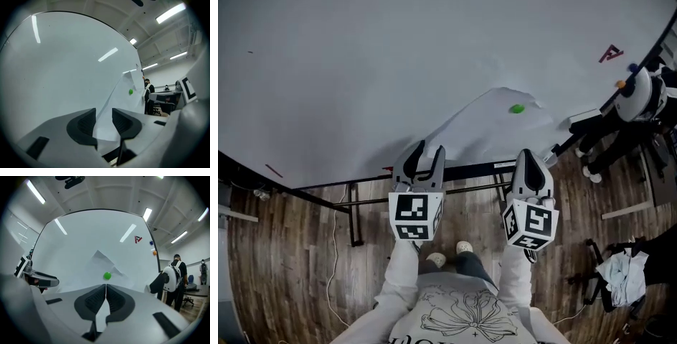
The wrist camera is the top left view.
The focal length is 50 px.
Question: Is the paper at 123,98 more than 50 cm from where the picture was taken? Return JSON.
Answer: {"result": false}

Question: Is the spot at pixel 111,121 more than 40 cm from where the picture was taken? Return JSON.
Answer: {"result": false}

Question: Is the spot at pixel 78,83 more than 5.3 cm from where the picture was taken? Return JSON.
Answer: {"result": true}

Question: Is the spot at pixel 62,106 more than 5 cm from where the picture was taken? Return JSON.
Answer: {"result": true}

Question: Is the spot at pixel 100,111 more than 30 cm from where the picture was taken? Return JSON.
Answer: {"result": false}

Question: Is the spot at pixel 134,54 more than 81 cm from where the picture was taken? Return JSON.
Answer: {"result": false}

